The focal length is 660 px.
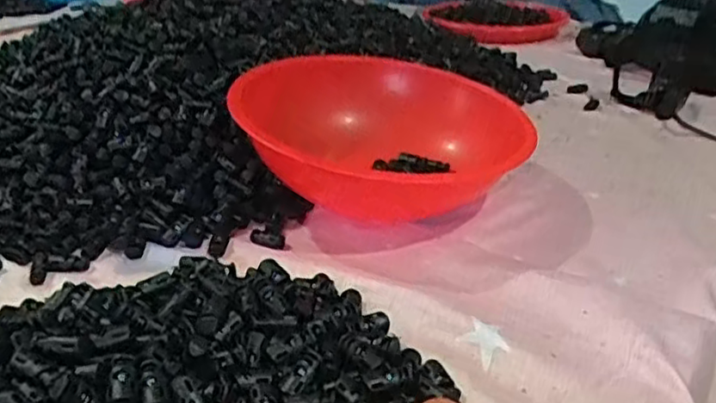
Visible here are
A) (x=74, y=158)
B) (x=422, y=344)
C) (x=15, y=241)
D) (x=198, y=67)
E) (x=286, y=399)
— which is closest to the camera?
(x=286, y=399)

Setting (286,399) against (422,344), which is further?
(422,344)

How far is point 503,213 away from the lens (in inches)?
21.24

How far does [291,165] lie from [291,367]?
0.163m

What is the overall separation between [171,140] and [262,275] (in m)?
0.204

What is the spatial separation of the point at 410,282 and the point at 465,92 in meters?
0.217

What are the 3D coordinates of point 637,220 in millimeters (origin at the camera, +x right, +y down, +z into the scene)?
(226, 15, 530)

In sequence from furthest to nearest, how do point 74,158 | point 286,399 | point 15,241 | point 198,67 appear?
point 198,67 > point 74,158 > point 15,241 > point 286,399

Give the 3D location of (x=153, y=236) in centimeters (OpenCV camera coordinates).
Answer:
(-15.4, 2.6, 49.5)

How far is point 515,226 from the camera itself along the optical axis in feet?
1.715

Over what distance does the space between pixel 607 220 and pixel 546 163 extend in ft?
0.358

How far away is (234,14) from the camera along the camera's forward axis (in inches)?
26.39

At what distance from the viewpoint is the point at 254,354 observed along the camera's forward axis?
1.171 ft

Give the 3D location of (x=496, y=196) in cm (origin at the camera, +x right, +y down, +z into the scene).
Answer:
(12.1, -0.4, 56.9)

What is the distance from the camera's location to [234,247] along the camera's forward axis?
49.4 cm

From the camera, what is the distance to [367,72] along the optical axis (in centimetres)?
62.0

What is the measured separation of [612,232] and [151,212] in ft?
1.183

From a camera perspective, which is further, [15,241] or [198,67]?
[198,67]

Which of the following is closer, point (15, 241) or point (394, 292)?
point (394, 292)

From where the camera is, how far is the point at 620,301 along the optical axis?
0.427 meters

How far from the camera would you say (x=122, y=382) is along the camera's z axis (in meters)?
0.308

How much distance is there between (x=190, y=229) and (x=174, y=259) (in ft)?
0.121

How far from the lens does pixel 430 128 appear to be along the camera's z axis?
0.576 m
